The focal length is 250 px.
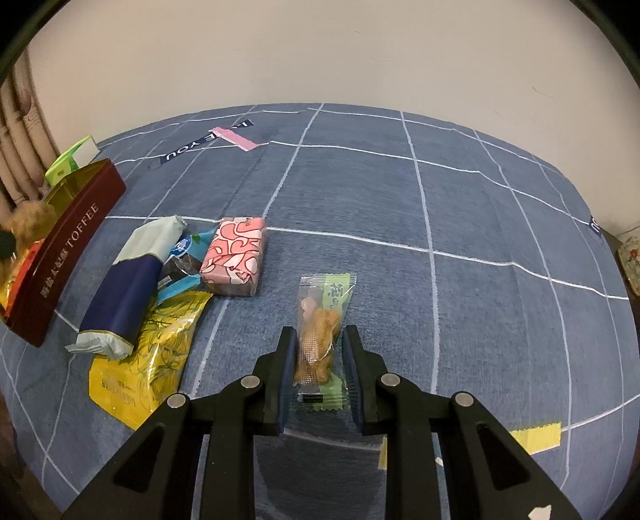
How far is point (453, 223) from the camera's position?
6.96 inches

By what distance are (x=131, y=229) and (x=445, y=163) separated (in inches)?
13.25

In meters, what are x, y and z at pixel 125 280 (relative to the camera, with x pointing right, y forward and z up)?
(-0.120, 0.118, -0.005)

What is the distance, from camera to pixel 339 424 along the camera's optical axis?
10.3 cm

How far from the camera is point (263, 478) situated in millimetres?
87

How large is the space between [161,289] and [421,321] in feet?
0.51

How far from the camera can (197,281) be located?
0.413ft

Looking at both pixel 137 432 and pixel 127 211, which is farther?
pixel 127 211

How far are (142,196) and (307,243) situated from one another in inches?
8.29

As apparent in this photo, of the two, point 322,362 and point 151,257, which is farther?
point 151,257

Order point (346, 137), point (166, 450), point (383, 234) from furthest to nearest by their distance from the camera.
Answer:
1. point (346, 137)
2. point (383, 234)
3. point (166, 450)

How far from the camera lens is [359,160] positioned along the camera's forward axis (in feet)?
0.74

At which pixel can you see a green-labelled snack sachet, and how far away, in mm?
(322,324), 118 mm

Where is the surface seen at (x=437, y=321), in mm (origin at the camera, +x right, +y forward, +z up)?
(70, 132, -29)

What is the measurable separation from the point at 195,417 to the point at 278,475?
61 mm

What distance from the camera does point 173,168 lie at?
24.6 cm

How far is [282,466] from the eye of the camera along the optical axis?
0.09 metres

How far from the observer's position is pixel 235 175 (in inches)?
8.69
